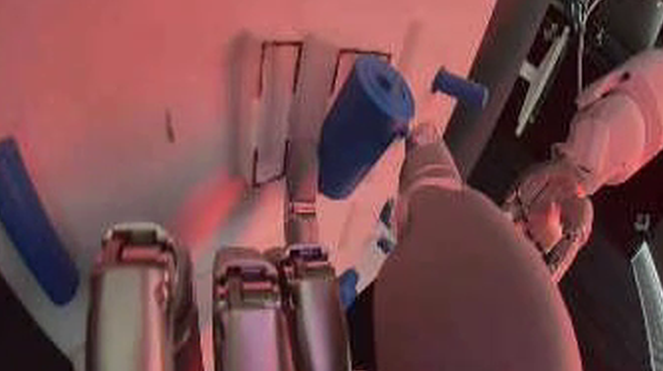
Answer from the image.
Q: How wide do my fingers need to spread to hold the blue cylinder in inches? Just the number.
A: 1.3
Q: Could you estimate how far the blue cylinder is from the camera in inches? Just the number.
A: 4.4
